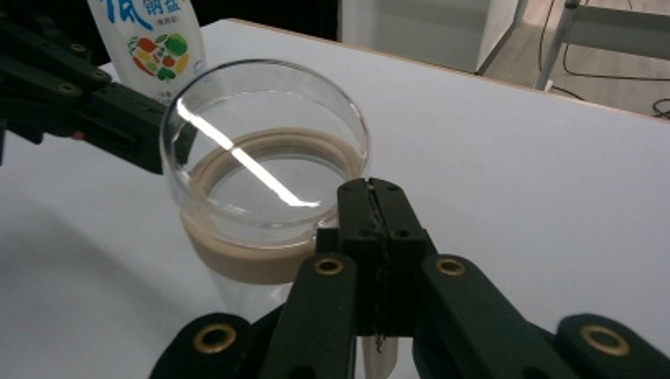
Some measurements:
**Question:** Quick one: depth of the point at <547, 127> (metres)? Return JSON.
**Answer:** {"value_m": 0.332}

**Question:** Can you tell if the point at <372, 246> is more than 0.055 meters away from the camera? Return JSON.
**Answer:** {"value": true}

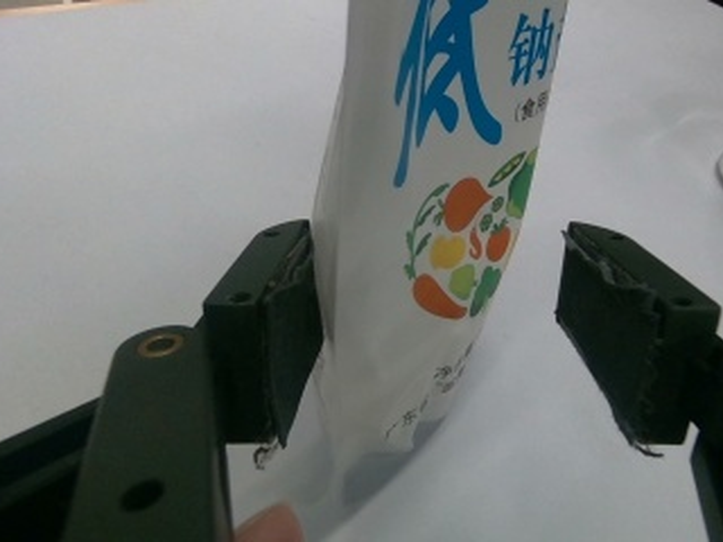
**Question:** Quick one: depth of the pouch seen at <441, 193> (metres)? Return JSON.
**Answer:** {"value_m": 0.106}

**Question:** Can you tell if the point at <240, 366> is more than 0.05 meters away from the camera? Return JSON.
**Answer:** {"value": true}

